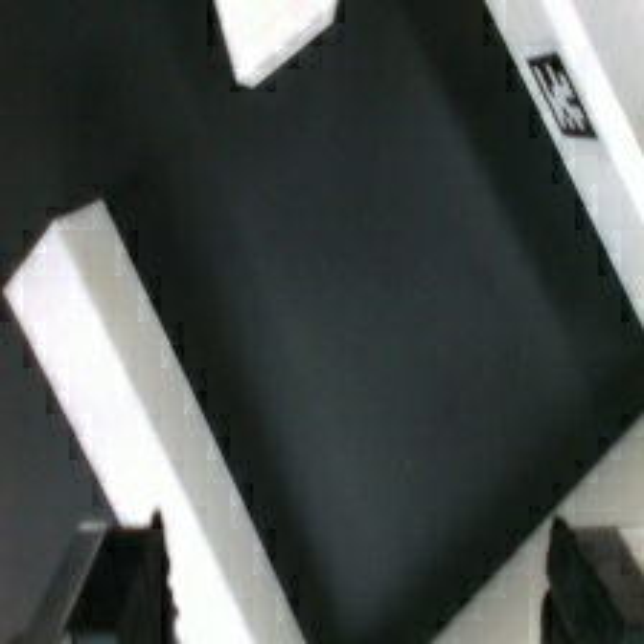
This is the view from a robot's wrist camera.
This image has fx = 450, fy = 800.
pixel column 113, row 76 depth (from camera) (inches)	6.0
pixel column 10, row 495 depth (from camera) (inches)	6.8
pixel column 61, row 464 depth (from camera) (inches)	6.8
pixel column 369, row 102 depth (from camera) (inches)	6.2
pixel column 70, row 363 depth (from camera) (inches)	5.3
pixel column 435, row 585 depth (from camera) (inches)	7.2
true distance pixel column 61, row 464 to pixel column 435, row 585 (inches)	5.8
